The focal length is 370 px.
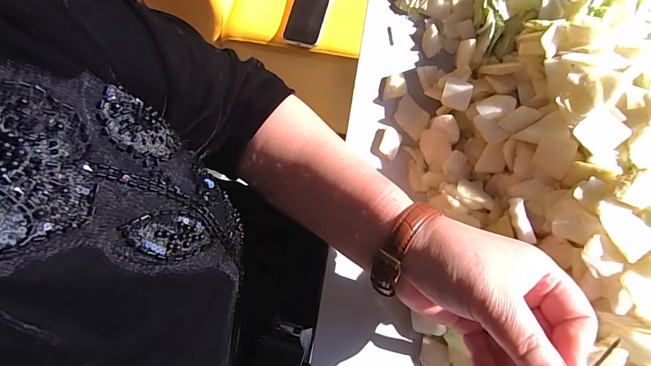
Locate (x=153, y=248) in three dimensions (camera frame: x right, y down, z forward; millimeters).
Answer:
(-87, 33, 190)

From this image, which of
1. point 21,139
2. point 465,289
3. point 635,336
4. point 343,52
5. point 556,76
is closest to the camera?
point 21,139

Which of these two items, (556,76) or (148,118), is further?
(556,76)

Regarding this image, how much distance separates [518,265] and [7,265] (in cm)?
24.3

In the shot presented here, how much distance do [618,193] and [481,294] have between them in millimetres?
122

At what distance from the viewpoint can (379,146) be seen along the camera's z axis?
0.339 m

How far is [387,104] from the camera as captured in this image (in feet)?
1.162

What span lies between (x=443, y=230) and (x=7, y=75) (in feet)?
0.734

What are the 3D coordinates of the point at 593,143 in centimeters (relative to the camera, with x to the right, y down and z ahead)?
(18.8, -2.8, 25.1)

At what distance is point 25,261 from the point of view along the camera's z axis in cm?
15.5

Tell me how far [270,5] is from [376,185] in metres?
0.736

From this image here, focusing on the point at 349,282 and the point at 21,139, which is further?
the point at 349,282

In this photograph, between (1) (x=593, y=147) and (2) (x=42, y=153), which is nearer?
(2) (x=42, y=153)

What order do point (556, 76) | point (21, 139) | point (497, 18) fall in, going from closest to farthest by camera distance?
point (21, 139) < point (556, 76) < point (497, 18)

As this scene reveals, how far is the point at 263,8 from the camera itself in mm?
841

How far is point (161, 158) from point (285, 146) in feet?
0.324

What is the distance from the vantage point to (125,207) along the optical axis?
0.183m

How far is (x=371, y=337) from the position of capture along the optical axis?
0.289 meters

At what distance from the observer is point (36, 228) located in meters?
0.157

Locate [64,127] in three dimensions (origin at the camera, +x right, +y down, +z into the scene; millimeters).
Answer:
(-118, -25, 170)

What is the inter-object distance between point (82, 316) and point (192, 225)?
64mm

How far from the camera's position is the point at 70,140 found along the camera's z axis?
0.171 metres

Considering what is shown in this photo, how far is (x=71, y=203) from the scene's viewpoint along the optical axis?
0.545 feet
